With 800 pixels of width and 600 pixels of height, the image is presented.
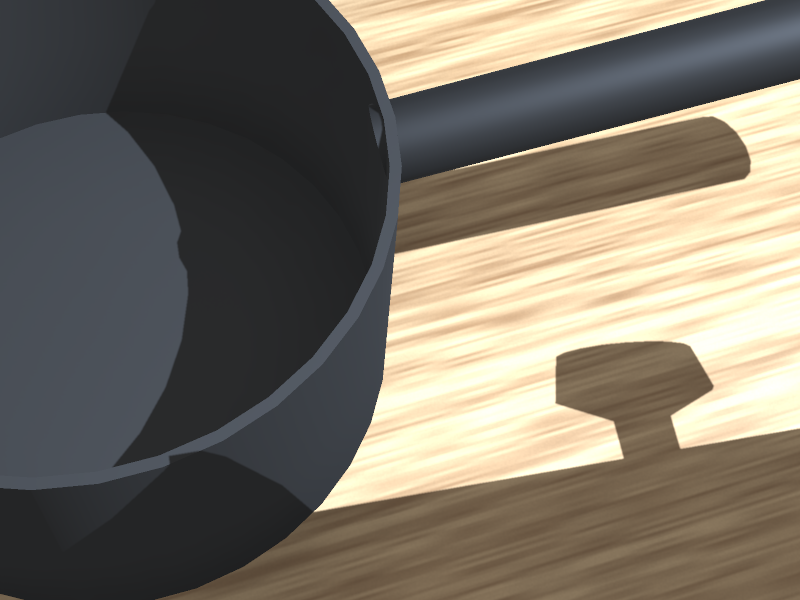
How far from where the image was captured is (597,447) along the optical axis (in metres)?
0.481

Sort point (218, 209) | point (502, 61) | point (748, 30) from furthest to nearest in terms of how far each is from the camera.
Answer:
point (502, 61), point (218, 209), point (748, 30)

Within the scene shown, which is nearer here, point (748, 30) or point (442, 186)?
point (748, 30)

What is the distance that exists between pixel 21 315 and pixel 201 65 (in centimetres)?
9.2

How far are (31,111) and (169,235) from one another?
2.39 inches

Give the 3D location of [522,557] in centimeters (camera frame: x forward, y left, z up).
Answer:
(46.5, -3.4, -7.2)

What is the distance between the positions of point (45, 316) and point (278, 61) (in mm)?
103

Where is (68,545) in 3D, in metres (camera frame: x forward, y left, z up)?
(0.406, 0.082, -0.060)

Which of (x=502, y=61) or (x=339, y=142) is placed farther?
(x=502, y=61)

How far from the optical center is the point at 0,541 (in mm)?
406

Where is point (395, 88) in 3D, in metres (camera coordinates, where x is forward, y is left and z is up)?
(0.538, 0.001, 0.069)

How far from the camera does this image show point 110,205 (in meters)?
0.511

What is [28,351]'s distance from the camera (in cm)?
48.7

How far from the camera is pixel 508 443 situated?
481 mm

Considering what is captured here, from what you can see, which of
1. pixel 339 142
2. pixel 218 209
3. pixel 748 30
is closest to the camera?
pixel 748 30

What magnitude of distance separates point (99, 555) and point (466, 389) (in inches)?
4.95

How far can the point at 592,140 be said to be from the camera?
1.741 feet

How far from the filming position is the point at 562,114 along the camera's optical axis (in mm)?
417

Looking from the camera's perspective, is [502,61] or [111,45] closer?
[111,45]

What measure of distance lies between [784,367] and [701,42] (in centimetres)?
12.3

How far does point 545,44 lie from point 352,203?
0.335 feet

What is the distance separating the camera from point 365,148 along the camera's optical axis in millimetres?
454

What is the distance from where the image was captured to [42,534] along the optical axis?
399mm
